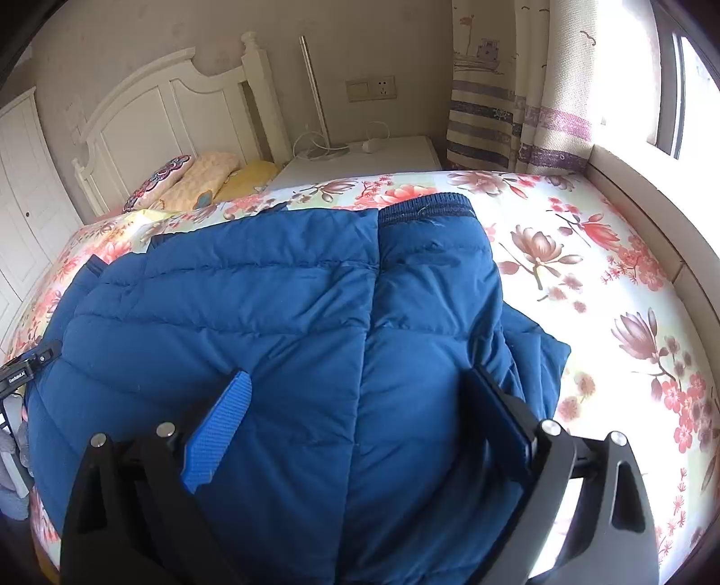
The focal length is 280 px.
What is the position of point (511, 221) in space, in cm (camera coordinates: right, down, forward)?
(14.9, -7.4, 23.6)

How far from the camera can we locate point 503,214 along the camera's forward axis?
0.245 metres

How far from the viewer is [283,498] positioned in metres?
0.078

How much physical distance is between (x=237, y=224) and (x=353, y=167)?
2.146ft

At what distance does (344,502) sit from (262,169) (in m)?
1.046

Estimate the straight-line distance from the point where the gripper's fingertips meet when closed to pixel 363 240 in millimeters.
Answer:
72

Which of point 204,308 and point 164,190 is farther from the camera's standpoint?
point 164,190

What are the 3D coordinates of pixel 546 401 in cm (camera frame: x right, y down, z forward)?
(9.1, 5.1, 10.6)

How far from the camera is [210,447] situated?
6.8 centimetres

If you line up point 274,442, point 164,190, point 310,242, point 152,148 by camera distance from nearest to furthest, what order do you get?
point 274,442 < point 310,242 < point 164,190 < point 152,148

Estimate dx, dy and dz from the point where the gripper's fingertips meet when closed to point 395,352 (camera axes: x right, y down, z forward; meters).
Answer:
(0.014, -0.014, -0.019)

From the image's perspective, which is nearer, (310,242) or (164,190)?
(310,242)

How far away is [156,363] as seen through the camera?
0.120 metres

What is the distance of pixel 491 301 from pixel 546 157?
0.309m

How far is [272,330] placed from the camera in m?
0.126

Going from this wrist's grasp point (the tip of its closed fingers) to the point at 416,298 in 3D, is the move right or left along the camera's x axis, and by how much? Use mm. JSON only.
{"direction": "right", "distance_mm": 25}

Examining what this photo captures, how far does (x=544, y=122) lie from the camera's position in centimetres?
24.2

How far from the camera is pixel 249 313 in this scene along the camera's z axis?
13.2 cm

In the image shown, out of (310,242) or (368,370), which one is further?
(310,242)

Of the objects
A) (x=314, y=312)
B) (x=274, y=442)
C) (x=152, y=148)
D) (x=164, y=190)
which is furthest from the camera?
(x=152, y=148)

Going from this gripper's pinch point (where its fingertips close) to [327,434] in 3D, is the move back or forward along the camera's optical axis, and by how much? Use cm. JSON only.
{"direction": "back", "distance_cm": 3.5}

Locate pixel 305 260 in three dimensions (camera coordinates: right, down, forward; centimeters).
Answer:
(-2.9, -2.0, 15.0)

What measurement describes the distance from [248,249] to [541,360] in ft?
0.579

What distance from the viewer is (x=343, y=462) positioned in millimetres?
87

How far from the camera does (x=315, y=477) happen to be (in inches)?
3.31

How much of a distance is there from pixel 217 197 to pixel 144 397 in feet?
2.992

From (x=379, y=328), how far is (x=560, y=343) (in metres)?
0.104
